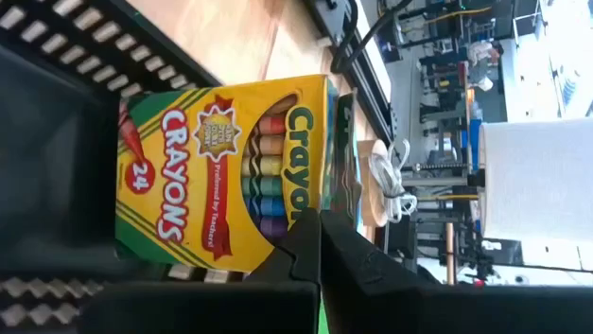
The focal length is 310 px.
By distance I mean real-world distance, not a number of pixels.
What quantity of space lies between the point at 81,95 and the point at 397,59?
4.367 meters

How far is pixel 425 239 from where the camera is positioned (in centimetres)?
302.3

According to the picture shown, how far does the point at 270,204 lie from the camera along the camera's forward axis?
4.77 inches

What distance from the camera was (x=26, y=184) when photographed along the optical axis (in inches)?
4.92

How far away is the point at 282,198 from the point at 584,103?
4.436 meters

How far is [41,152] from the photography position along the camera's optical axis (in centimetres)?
13.0

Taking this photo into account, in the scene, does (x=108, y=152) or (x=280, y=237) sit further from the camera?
(x=108, y=152)

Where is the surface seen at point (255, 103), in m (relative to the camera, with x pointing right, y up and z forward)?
(-0.017, 0.026, 0.127)

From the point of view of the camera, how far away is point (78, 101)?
5.62 inches

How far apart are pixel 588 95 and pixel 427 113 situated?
1.637 m

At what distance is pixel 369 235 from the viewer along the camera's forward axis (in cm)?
53.6

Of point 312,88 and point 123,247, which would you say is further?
point 123,247

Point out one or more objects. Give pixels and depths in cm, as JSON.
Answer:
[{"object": "crayon box", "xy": [230, 171], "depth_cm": 12.8}]

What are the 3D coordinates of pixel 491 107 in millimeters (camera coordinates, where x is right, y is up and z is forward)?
(2498, 763, 3932)

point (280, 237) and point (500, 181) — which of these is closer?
point (280, 237)

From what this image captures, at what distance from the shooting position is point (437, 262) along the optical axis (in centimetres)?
295.3

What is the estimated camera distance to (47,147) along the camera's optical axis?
0.132 m

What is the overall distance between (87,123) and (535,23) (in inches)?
186.49
